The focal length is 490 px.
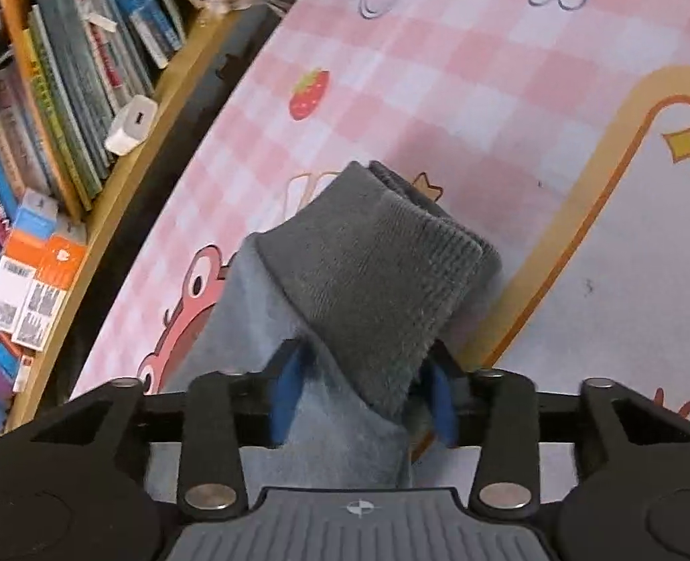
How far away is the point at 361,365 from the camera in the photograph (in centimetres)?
13.7

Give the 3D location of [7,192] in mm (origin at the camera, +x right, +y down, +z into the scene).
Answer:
(-349, -81, 424)

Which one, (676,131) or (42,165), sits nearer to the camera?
(676,131)

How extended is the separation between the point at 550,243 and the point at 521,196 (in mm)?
23

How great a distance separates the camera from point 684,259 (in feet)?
0.39

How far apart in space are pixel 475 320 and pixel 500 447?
0.330 ft

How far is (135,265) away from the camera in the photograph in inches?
17.12

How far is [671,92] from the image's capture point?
132mm

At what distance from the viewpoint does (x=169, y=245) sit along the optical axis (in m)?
0.39

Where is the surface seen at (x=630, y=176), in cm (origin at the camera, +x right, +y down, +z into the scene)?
(9.1, -3.1, 13.8)

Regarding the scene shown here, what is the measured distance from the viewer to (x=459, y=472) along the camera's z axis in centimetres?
14.8

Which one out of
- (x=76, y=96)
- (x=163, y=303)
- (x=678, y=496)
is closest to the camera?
(x=678, y=496)

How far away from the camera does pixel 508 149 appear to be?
17.8 cm

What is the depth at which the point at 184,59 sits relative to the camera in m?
0.41

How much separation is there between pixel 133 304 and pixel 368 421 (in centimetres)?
33.6

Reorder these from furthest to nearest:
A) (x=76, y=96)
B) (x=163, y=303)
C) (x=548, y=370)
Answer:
(x=76, y=96), (x=163, y=303), (x=548, y=370)

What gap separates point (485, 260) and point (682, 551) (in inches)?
5.37

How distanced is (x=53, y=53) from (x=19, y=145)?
0.335 ft

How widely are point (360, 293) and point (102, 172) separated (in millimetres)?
420

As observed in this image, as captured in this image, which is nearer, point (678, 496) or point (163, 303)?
point (678, 496)

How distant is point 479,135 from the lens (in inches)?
7.51

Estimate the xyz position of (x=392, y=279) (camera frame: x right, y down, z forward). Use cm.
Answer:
(1.3, 0.0, 14.1)

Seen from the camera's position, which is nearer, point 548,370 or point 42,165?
point 548,370
